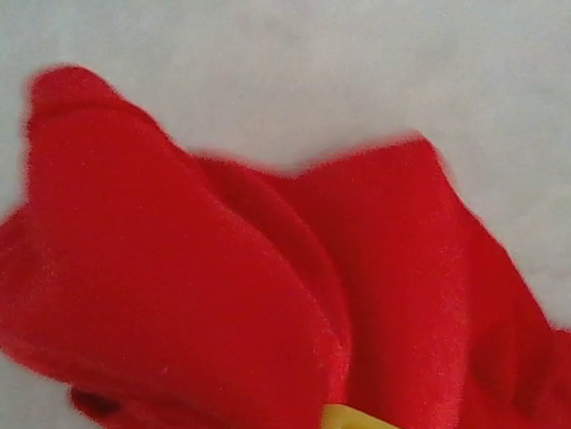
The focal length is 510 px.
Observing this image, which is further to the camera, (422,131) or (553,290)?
(553,290)

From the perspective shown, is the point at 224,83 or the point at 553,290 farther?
the point at 553,290

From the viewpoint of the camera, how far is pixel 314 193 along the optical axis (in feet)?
0.972

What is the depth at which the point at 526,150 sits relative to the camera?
1.313 feet

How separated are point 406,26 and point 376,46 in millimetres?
34

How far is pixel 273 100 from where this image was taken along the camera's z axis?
0.312m

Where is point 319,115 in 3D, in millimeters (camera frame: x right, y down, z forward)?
(22, -62, 324)

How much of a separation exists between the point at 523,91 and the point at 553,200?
0.302 feet

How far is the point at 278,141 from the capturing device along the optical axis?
31.0cm

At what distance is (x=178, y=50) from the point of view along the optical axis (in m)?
0.292

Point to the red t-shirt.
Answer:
(202,267)

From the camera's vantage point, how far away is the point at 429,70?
14.50 inches

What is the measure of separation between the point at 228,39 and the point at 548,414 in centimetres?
32.8

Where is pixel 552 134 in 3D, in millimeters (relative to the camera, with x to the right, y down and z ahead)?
(222, -67, 416)

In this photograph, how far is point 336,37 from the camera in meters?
0.338

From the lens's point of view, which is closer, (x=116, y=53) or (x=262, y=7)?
(x=116, y=53)

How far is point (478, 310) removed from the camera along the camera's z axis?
33.5 cm

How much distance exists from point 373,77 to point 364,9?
4.8 cm
